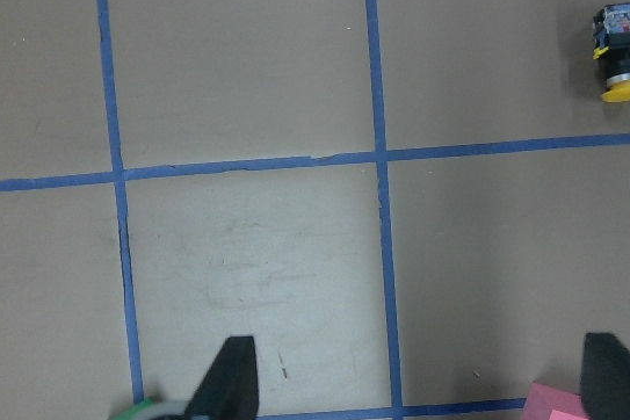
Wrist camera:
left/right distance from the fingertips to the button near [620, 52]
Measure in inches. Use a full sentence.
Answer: The side-to-side move that centers the gripper on the button near [620, 52] is 7.2 inches to the right.
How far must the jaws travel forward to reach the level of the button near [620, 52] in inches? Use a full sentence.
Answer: The button near [620, 52] lies ahead of the gripper tips, along the gripper axis, by 13.0 inches.
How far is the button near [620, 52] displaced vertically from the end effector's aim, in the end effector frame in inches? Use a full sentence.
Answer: The up/down offset of the button near [620, 52] from the tool axis, in the gripper's own frame, is 4.4 inches up.
